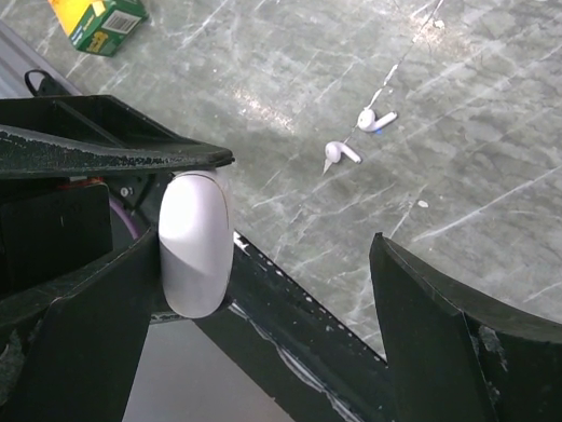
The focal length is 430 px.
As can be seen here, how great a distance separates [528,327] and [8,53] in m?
0.652

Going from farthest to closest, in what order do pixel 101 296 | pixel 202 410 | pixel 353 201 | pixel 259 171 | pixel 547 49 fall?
1. pixel 202 410
2. pixel 259 171
3. pixel 353 201
4. pixel 547 49
5. pixel 101 296

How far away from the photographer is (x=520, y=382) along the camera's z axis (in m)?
0.056

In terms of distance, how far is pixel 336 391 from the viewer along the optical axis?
40.8cm

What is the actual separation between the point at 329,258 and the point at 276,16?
8.90 inches

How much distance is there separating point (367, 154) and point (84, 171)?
26.3 centimetres

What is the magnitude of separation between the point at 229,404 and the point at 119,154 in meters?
0.397

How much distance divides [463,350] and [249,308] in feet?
1.230

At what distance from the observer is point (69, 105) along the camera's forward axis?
175 mm

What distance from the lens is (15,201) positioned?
0.561 ft

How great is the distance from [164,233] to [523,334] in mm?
112

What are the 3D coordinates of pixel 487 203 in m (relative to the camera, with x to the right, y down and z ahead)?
(0.161, -0.006, 0.330)

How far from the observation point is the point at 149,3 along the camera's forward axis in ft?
1.425

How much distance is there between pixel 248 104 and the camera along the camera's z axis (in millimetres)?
404

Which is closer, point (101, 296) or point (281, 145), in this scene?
point (101, 296)

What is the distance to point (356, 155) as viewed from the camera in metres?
0.364

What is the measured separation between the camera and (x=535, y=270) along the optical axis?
0.323m

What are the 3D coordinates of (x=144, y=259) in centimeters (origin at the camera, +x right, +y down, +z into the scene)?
(-4.2, 1.5, 13.1)

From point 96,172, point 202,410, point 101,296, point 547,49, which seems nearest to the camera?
point 101,296

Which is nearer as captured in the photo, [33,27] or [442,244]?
[442,244]

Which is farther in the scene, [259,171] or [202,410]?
[202,410]

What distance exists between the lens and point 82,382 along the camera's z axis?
9.3cm

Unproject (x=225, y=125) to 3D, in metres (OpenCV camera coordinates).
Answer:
(-0.055, -0.085, 0.418)
